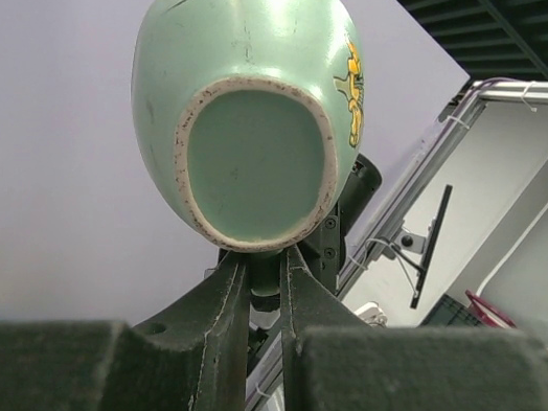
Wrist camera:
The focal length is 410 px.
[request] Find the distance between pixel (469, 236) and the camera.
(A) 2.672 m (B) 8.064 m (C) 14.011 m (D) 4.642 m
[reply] A
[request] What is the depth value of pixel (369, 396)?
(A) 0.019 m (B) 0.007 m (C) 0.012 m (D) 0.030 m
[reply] D
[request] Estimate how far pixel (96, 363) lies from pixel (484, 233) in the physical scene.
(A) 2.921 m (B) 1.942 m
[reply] A
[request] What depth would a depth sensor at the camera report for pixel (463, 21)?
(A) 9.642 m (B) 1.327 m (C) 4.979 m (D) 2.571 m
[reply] D
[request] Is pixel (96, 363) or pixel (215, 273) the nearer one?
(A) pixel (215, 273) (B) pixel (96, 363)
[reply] B
